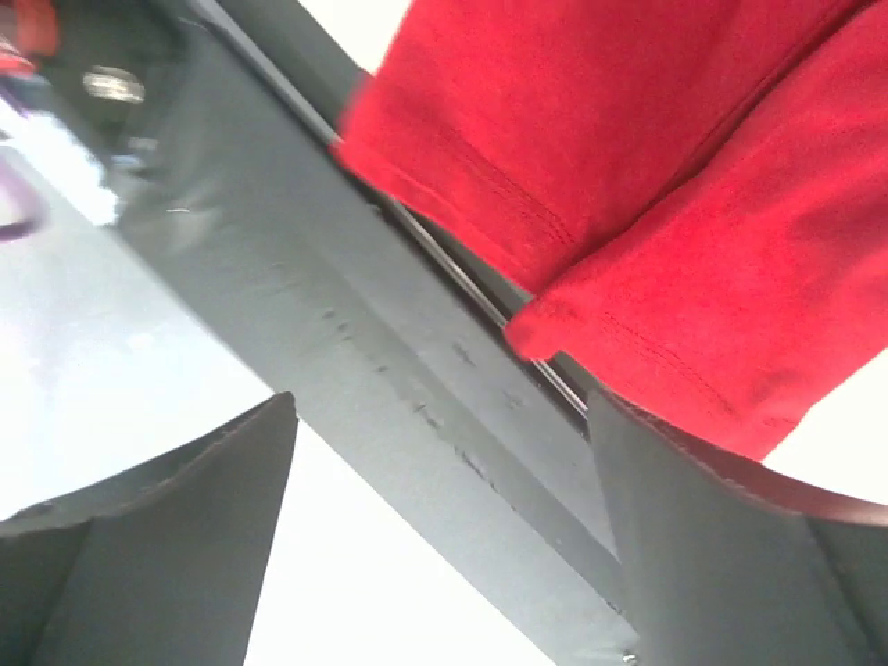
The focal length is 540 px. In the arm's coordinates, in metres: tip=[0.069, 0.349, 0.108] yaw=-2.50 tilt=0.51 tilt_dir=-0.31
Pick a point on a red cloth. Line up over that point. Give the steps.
Red cloth: pixel (668, 167)
Spot straight below the gripper: (511, 283)
Gap right in the picture: about 0.054 m
Gap up in the picture: about 0.050 m
Picture right, in the arm's axes = (cos(yaw), sin(yaw)) = (cos(-2.50), sin(-2.50)) = (-0.801, -0.598)
Picture up, in the arm's axes = (-sin(yaw), cos(yaw)) = (0.598, -0.801)
Move = gap right * picture right + gap up * picture up = 0.054 * (-0.801, -0.598) + 0.050 * (0.598, -0.801) = (-0.013, -0.072) m
New position = tip + move = (0.069, 0.349) + (-0.013, -0.072) = (0.056, 0.277) m
Distance to move = sqrt((-0.013)^2 + (-0.072)^2) = 0.073 m
Lined up already (within 0.02 m)? 0.073 >= 0.02, so no
